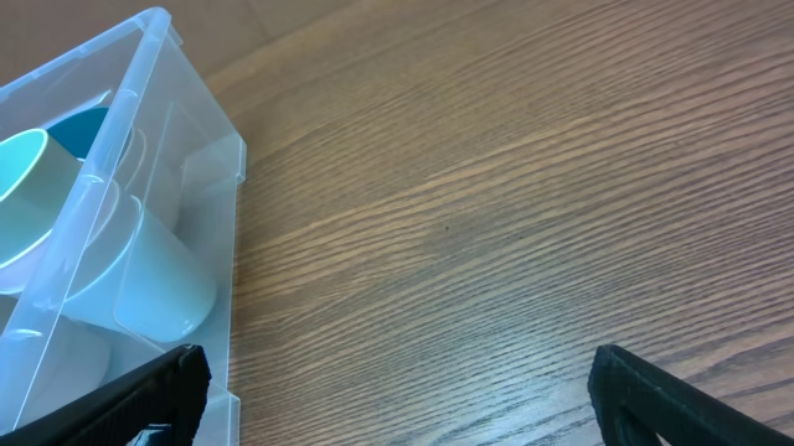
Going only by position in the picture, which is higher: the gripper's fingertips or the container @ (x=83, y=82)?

The container @ (x=83, y=82).

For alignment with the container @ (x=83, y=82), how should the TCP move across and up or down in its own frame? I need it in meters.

Left by 0.284 meters, up by 0.036 meters.

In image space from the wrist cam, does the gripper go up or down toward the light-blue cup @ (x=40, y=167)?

Up.

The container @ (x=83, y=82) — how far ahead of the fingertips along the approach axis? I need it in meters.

0.308 meters.

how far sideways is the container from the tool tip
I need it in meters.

Left by 0.284 meters.

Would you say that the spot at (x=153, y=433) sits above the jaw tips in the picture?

No.

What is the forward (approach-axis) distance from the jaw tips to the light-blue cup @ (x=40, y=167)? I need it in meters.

0.103 meters.

